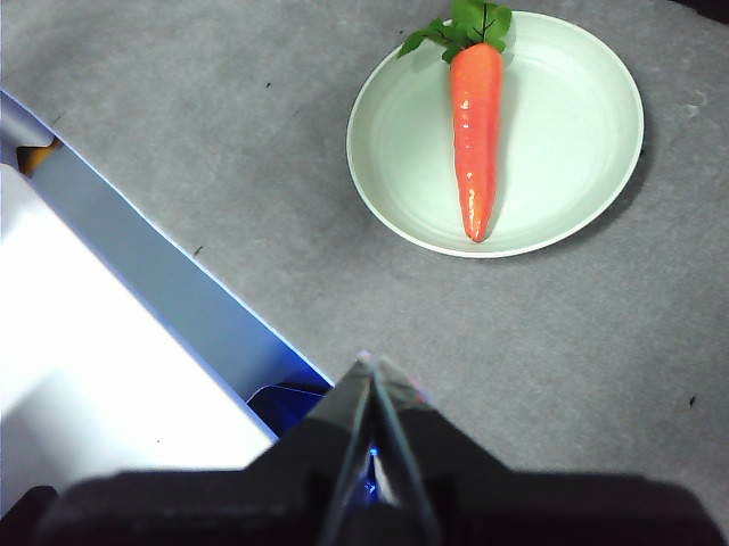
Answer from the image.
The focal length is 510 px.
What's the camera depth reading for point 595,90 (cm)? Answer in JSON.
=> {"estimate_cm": 36.4}
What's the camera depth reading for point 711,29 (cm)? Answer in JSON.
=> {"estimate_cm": 37.4}
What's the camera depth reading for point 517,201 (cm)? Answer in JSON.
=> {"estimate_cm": 35.8}
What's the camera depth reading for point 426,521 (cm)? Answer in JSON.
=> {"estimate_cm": 7.3}
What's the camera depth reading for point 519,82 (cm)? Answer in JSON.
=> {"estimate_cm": 39.0}
